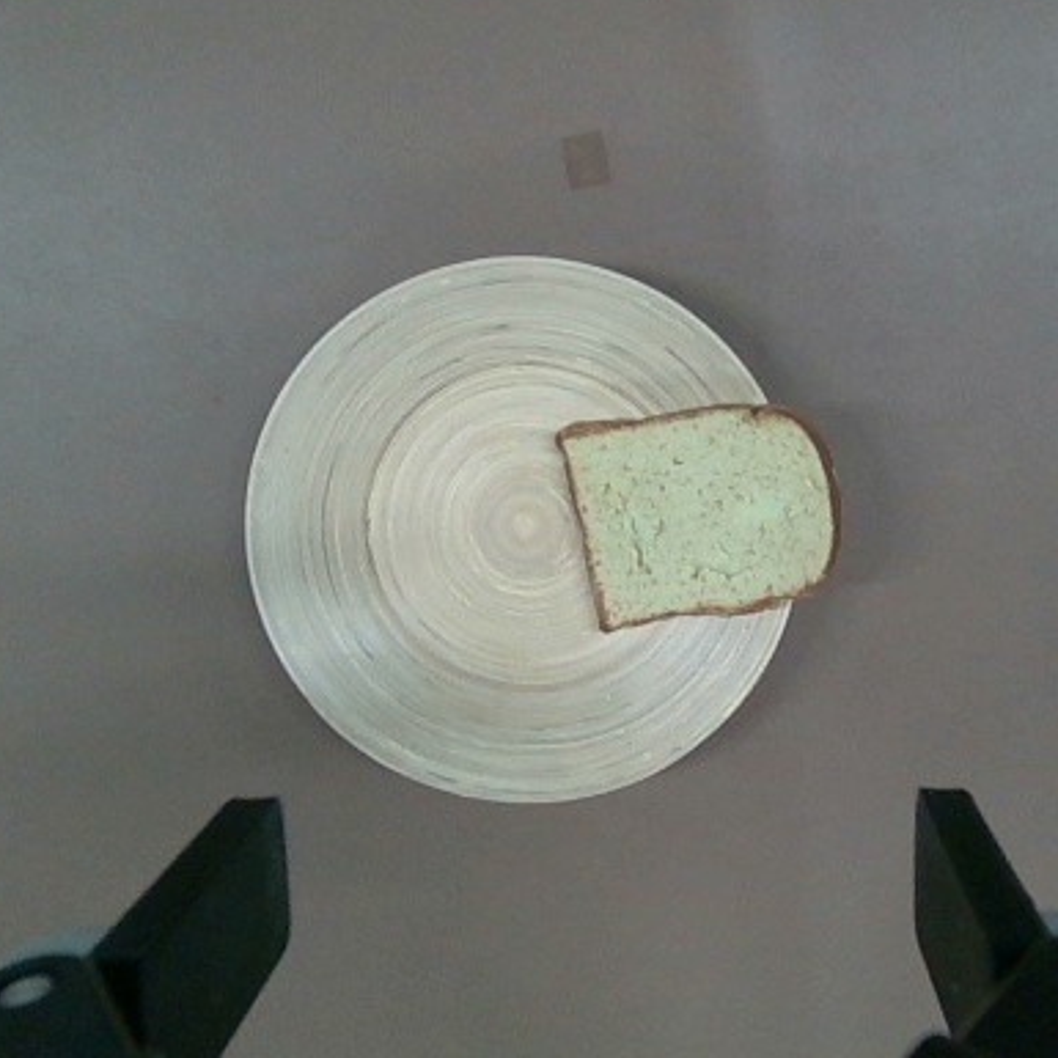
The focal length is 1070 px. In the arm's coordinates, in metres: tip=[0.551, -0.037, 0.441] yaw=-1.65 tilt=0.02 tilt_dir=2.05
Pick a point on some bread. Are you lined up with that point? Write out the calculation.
Bread: pixel (704, 507)
Where the gripper would land: (668, 452)
Error right in the image: about 0.018 m
Error up in the image: about -0.029 m
Image right, in the arm's axes = (cos(yaw), sin(yaw)) = (cos(-1.65), sin(-1.65)) = (-0.079, -0.997)
Image up, in the arm's axes = (-sin(yaw), cos(yaw)) = (0.997, -0.079)
Move = error right * image right + error up * image up = 0.018 * (-0.079, -0.997) + (-0.029) * (0.997, -0.079) = (-0.030, -0.016) m
Goal = tip + move = (0.551, -0.037) + (-0.030, -0.016) = (0.521, -0.053) m
Length of the move = sqrt((-0.030)^2 + (-0.016)^2) = 0.034 m
Lined up (within 0.02 m)? 0.034 >= 0.02, so no
